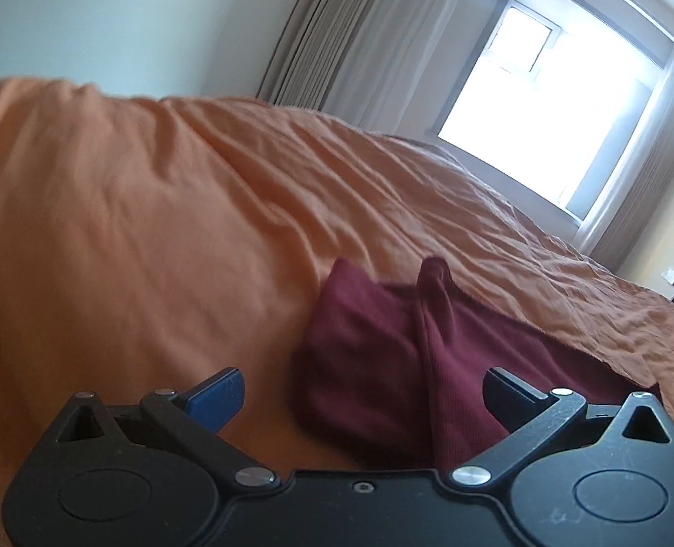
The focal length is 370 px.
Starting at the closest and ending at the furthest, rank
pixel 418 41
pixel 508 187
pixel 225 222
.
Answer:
pixel 225 222, pixel 418 41, pixel 508 187

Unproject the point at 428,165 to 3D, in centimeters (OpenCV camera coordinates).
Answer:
(17.2, -20.9, 67.7)

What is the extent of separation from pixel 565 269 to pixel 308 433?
2.297ft

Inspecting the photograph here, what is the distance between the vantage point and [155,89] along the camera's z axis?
1627 mm

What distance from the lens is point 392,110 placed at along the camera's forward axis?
251.2 centimetres

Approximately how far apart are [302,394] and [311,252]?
131 mm

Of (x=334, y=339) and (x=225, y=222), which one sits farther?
(x=225, y=222)

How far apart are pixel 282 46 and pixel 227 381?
2.980 metres

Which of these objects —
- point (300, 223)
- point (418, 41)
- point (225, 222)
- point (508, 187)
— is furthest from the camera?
point (508, 187)

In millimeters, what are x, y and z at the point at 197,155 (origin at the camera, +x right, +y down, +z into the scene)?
(-140, -118, 341)

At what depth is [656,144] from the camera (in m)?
1.910

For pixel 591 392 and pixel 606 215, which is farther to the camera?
pixel 606 215

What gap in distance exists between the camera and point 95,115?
267 mm

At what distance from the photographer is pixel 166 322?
174mm

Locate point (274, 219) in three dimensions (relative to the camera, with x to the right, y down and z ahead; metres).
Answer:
(-0.053, -0.045, 0.309)

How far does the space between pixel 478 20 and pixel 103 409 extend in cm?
299.8

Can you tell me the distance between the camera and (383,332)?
20.9 centimetres

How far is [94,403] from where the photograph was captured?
0.081 m

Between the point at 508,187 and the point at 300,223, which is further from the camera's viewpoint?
the point at 508,187

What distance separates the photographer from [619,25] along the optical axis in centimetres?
171.9

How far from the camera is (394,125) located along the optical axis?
256.1 centimetres

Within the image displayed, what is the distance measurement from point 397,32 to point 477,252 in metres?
2.453

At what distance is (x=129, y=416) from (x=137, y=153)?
10.66 inches
